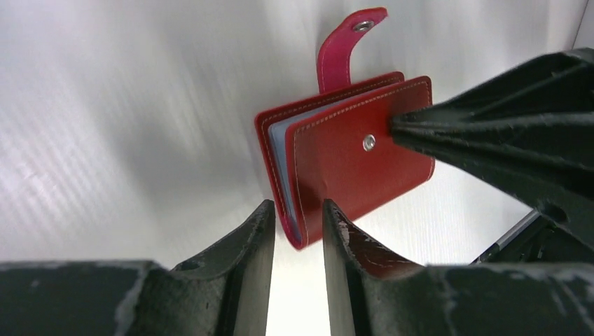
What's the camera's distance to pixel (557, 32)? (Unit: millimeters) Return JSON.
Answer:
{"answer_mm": 283}
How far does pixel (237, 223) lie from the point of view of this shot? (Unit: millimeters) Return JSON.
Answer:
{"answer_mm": 157}
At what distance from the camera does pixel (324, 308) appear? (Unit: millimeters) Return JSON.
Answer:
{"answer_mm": 202}
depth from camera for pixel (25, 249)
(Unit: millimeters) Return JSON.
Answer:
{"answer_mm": 115}
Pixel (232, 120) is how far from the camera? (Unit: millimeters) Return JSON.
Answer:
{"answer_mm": 145}
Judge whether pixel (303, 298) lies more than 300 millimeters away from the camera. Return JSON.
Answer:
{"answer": false}
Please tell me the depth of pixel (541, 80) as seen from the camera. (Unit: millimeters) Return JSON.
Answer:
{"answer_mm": 135}
